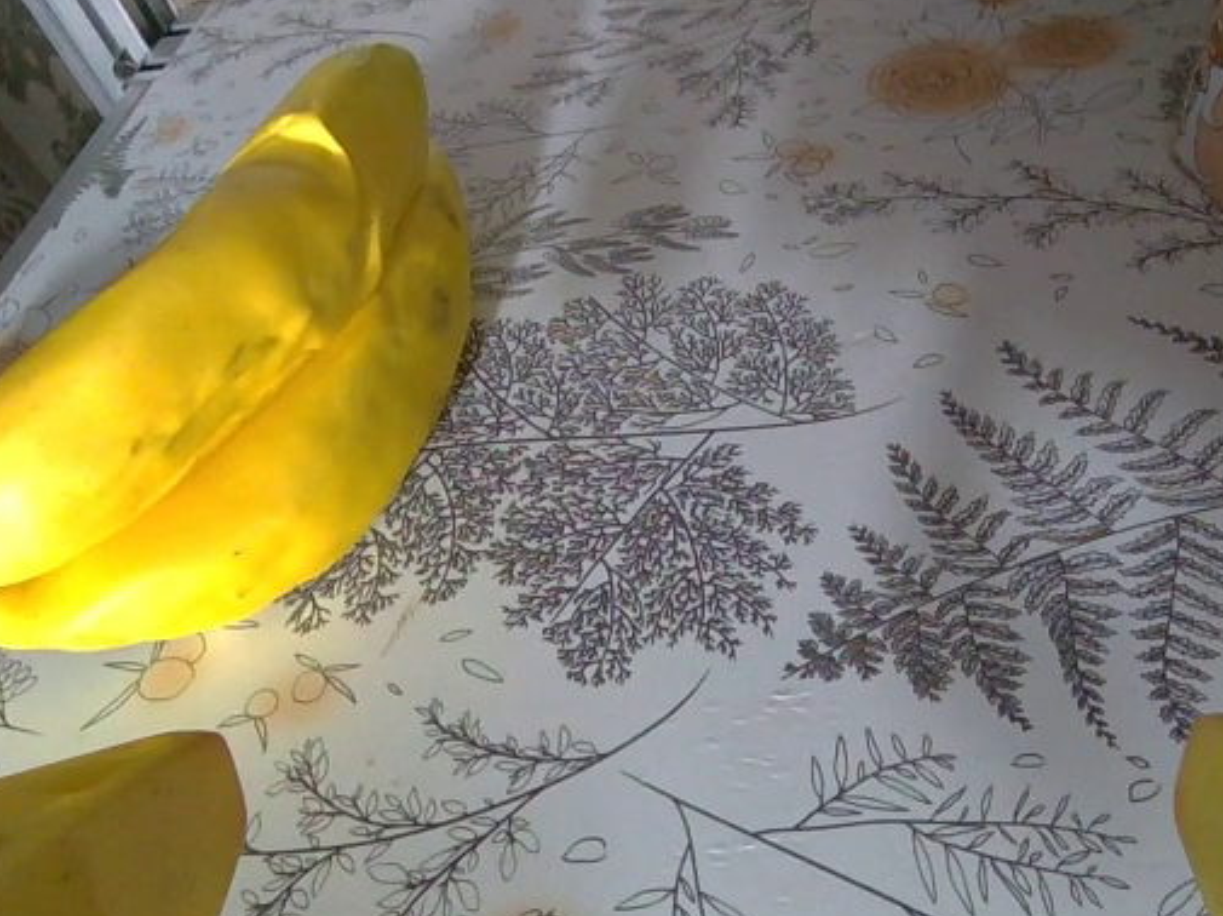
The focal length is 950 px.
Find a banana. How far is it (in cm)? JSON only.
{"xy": [95, 425], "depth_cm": 14.6}
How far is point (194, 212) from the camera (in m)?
0.17
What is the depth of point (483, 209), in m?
0.27
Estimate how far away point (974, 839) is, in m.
0.14
